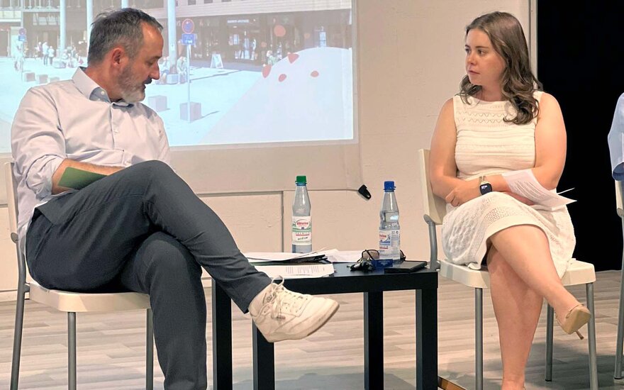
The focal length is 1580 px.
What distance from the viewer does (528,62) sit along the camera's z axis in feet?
18.1

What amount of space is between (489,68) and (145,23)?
1.25 metres

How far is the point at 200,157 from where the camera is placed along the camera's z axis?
879 centimetres

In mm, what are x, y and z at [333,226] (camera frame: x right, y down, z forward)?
(128, 187, 9367)

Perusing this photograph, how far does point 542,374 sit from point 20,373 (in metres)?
1.91

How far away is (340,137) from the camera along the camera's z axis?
9277mm

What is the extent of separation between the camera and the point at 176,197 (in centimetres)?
409

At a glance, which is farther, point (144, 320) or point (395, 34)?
point (395, 34)

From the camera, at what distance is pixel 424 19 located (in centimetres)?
950

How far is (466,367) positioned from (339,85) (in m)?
3.63

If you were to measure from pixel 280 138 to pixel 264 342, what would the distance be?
4.64 meters

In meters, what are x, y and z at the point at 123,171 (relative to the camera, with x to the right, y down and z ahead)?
(-0.50, -0.06, 4.14)

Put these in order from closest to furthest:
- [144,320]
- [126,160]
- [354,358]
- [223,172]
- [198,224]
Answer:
1. [198,224]
2. [126,160]
3. [354,358]
4. [144,320]
5. [223,172]

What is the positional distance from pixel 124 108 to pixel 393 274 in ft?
3.64

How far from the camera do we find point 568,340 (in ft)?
21.8

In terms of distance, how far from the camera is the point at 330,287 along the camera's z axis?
14.2ft

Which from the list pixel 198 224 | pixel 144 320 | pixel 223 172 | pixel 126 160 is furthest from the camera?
pixel 223 172

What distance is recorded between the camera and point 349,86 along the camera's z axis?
30.5 ft

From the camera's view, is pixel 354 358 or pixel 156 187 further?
pixel 354 358

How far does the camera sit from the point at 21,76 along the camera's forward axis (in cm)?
827

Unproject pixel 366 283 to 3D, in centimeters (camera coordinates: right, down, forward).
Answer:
(15, 25, 436)

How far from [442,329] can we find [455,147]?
1781 millimetres

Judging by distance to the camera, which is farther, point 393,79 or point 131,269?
point 393,79
